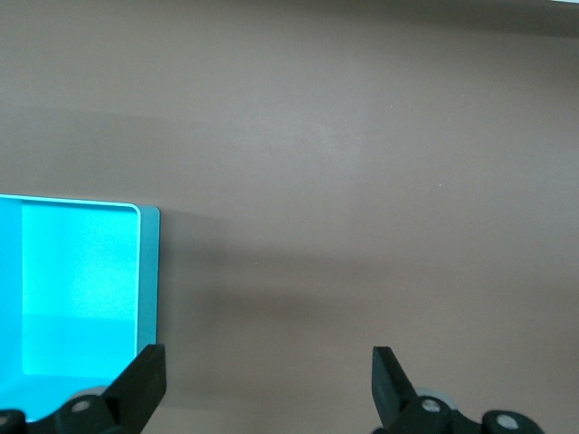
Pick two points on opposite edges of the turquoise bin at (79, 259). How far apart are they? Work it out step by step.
True span ≈ 30.9 cm
Opposite edges: (80, 200), (80, 390)
Span in the image = 390 - 200 = 190 px
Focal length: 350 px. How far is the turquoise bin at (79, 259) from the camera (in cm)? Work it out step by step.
Depth = focal length * true span / span in the image = 350 * 30.9 / 190 = 56.9 cm
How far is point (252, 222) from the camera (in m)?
0.573
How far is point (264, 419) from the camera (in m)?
0.611
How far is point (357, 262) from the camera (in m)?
0.583
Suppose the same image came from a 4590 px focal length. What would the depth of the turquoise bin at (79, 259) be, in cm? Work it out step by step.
Depth = focal length * true span / span in the image = 4590 * 30.9 / 190 = 746.5 cm
